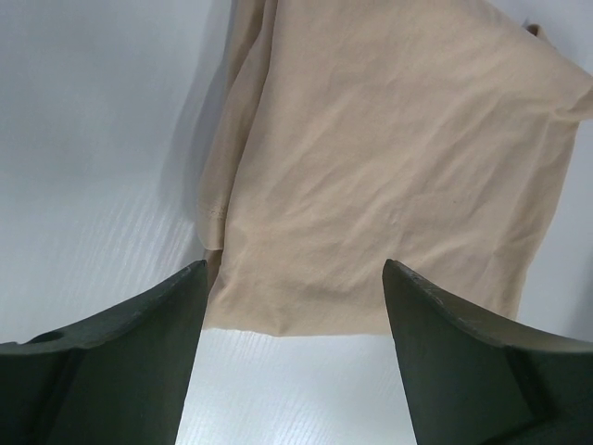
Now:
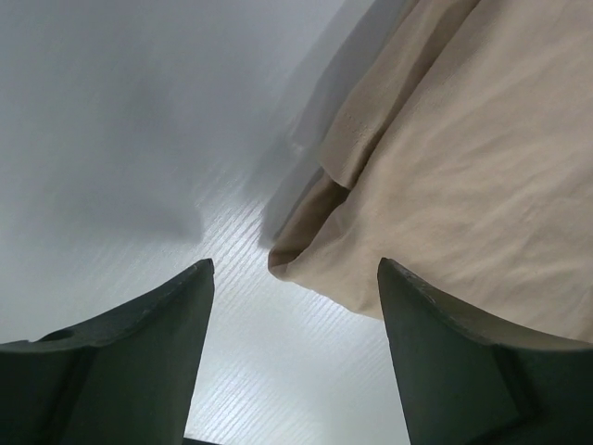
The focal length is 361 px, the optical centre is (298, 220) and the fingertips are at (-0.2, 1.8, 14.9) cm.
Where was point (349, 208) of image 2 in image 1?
[225, 263]
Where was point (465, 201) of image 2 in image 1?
[326, 227]
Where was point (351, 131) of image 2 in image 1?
[205, 211]
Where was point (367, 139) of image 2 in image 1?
[217, 213]
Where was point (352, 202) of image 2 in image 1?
[226, 258]
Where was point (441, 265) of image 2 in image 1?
[331, 280]
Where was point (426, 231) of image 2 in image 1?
[305, 258]
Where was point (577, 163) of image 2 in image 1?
[415, 167]
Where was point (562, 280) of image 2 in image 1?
[452, 258]
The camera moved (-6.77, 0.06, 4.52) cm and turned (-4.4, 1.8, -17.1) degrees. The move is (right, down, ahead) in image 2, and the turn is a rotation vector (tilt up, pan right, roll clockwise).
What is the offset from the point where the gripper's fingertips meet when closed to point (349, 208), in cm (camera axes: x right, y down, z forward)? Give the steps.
In image 1: (225, 263)
Lens distortion: small
Without the rotation = (225, 263) rotated by (4.4, -1.8, 17.1) degrees = (208, 211)
Shift in x = 208 - 349 = -141 px
Pixels from centre = 208 - 298 = -90 px
Depth = (focal length * move right - pixels from centre * move ahead) / shift = (361 * (-6.77) - (-90) * 4.52) / (-141) = (-2443.97 - (-406.8)) / (-141) = -2037.17 / (-141) = 14.4 cm
Right of the camera = (x - centre x) * depth / focal length = (349 - 298) * 14.4 / 361 = 2.0 cm
Down from the camera = (y - centre y) * depth / focal length = (208 - 220) * 14.4 / 361 = -0.5 cm
From the fingertips = (right, down, depth) - fingertips = (2.0, -0.5, 14.4) - (-0.2, 1.8, 14.9) = (2.2, -2.3, -0.5) cm
Between the fingers? no
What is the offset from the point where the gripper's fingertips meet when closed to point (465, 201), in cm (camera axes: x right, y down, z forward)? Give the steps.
In image 1: (326, 227)
Lens distortion: small
Without the rotation = (326, 227) rotated by (4.4, -1.8, 17.1) degrees = (316, 206)
Shift in x = 316 - 465 = -149 px
Pixels from centre = 316 - 298 = 18 px
Depth = (focal length * move right - pixels from centre * move ahead) / shift = (361 * (-6.77) - 18 * 4.52) / (-149) = (-2443.97 - 81.36) / (-149) = -2525.33 / (-149) = 16.9 cm
Right of the camera = (x - centre x) * depth / focal length = (465 - 298) * 16.9 / 361 = 7.8 cm
Down from the camera = (y - centre y) * depth / focal length = (201 - 220) * 16.9 / 361 = -0.9 cm
From the fingertips = (right, down, depth) - fingertips = (7.8, -0.9, 16.9) - (-0.2, 1.8, 14.9) = (8.0, -2.7, 2.0) cm
Between the fingers? no
